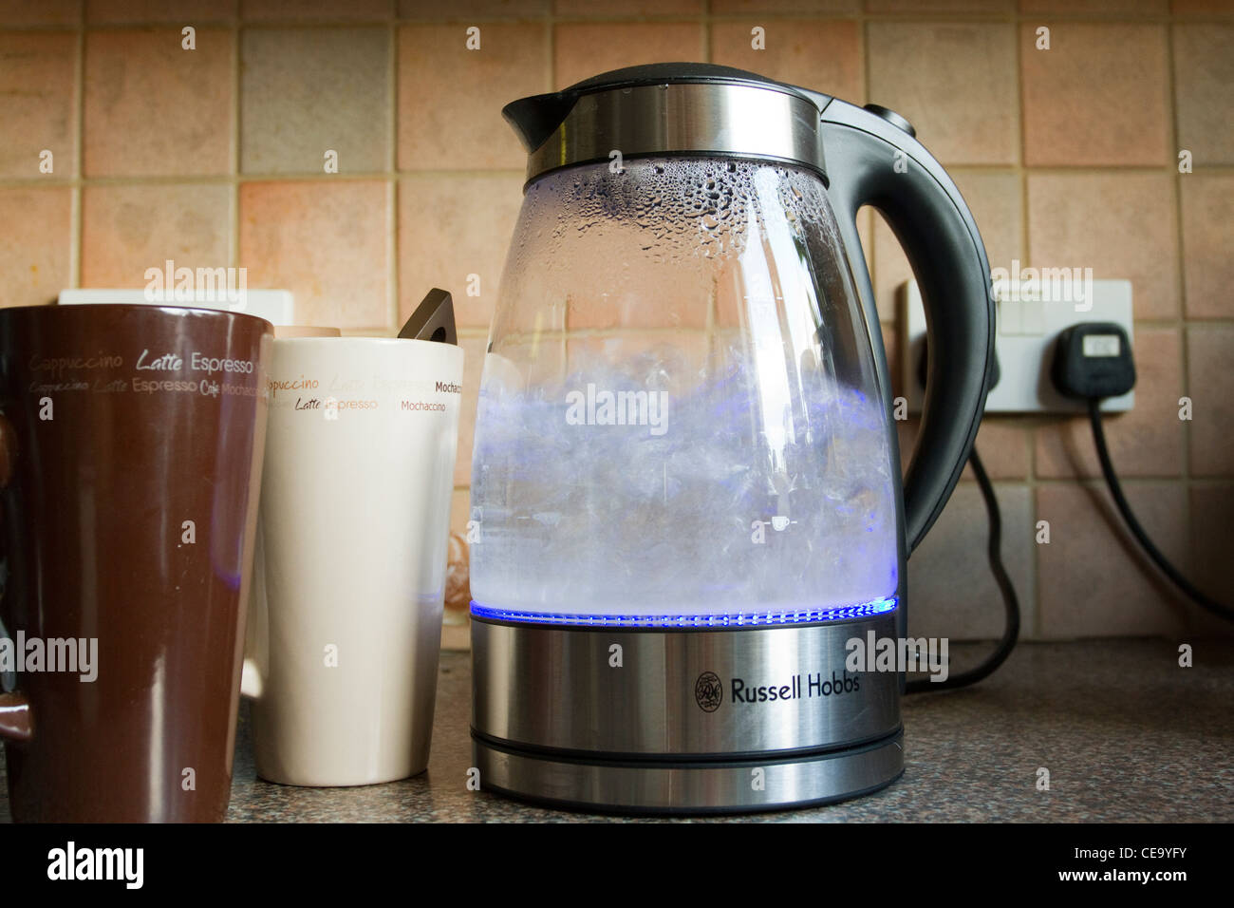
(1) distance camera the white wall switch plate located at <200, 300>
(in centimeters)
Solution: 91.6 cm
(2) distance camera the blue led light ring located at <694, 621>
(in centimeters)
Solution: 54.9 cm
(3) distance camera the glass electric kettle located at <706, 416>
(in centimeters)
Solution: 56.7 cm
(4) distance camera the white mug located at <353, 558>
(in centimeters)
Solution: 58.5 cm
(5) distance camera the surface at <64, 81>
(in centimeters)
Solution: 92.7 cm
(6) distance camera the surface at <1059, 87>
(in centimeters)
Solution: 92.7 cm
